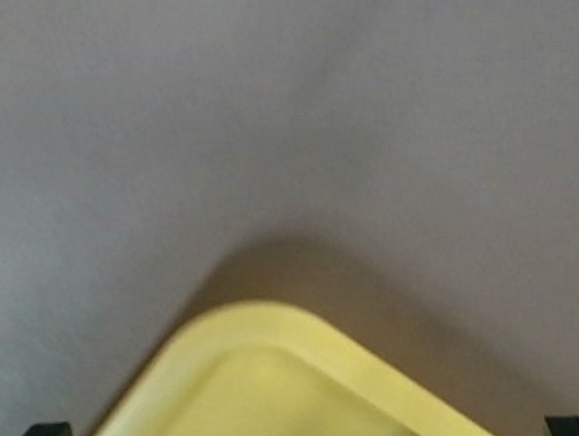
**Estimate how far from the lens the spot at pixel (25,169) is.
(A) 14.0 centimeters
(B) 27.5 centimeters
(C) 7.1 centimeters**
(B)

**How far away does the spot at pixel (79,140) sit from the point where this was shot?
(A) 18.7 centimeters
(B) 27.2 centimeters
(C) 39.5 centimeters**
(B)

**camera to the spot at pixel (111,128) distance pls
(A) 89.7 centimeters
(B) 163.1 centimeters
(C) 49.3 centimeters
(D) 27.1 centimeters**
(D)

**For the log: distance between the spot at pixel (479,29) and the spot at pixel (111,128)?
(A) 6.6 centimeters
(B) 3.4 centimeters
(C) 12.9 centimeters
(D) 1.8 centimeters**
(C)

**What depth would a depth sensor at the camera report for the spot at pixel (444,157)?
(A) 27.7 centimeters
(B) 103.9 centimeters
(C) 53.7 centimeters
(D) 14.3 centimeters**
(A)

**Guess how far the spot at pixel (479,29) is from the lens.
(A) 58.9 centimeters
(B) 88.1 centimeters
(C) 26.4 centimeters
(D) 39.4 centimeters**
(C)

